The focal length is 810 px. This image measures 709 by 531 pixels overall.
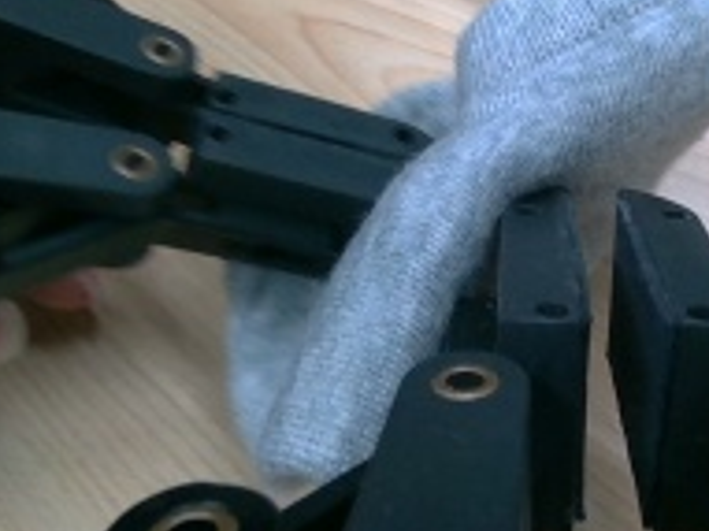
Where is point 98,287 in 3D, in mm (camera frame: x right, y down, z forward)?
(-48, 4, 170)

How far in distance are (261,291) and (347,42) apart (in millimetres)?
83

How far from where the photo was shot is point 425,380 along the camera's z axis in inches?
2.74

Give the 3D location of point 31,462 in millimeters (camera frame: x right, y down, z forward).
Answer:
(-53, 33, 153)

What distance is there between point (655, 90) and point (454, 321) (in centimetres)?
3.5

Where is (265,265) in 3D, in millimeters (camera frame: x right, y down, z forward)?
(-12, 0, 118)

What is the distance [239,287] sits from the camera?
0.447ft

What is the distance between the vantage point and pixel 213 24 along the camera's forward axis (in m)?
0.207

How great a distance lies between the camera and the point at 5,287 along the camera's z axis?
114 mm

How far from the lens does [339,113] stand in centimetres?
12.4

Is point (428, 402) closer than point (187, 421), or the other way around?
point (428, 402)

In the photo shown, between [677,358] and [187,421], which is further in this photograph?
[187,421]

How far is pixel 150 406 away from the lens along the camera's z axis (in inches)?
5.98

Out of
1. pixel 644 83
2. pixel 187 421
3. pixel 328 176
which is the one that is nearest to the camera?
pixel 644 83

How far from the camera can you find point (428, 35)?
18.3 centimetres

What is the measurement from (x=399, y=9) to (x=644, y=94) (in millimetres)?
113

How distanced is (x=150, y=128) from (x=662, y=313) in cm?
8.8

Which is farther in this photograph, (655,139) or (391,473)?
(655,139)

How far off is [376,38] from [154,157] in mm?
87

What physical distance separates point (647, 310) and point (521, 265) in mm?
13

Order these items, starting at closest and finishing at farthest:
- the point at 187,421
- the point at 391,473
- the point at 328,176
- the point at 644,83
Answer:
the point at 391,473 < the point at 644,83 < the point at 328,176 < the point at 187,421

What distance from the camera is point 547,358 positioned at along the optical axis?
72mm

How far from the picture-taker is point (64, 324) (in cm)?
16.8
